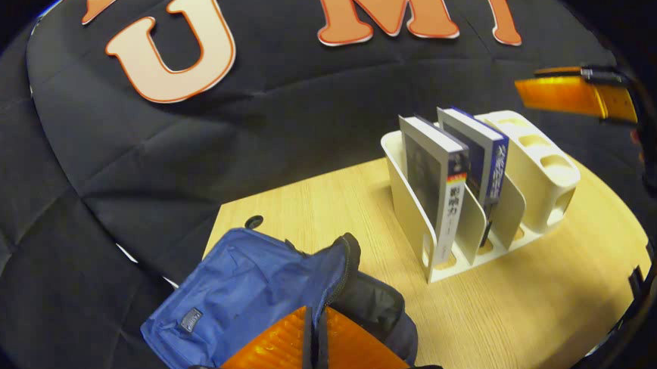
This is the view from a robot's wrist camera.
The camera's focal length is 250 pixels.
Input: Depth to pixel (223, 94), please. Measure in inches. Round it. Answer in JSON.
Output: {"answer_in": 20}
Input: How far does the blue fabric schoolbag at (248, 294) lie from the point of view of this shot (inches)? Round it. Answer in JSON.
Output: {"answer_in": 12}
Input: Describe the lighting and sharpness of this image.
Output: The tabletop is brightly lit against a dark backdrop, and the image is slightly soft.
Input: Can you measure the blue fabric schoolbag at (248, 294) to pixel (218, 277) (inches)? Round it. Answer in JSON.
Output: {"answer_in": 3}
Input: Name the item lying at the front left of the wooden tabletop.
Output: It is a blue fabric bag with black parts.
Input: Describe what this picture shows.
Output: A wide-angle view shows a light wooden table with a blue and black bag and a cream-coloured rack holding two books, in front of a black backdrop with large orange-edged letters, with orange gripper fingers at the bottom edge.
Input: From the camera's point of view, is pixel (471, 366) or pixel (218, 277) farther away? Answer in JSON.
Output: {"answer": "pixel (218, 277)"}
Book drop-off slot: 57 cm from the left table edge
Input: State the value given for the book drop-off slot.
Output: The book drop-off slot is given as 57 cm from the left table edge.
